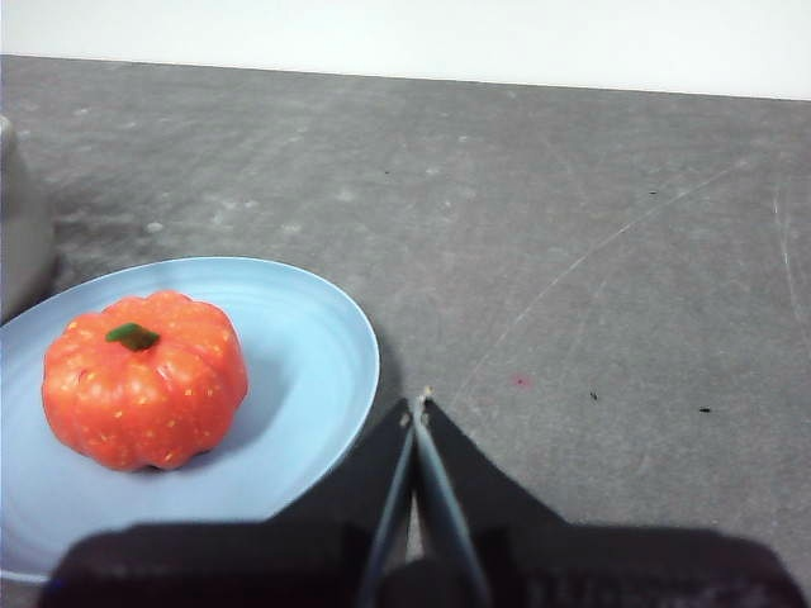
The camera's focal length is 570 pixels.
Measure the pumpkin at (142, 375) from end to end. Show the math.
Actual size: about 7.8 cm
Endpoints: (128, 297), (160, 468)
Size in the image = sqrt((160 - 128)^2 + (468 - 297)^2) = 174 px
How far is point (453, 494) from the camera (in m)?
0.09
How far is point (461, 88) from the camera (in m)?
0.70
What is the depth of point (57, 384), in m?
0.22
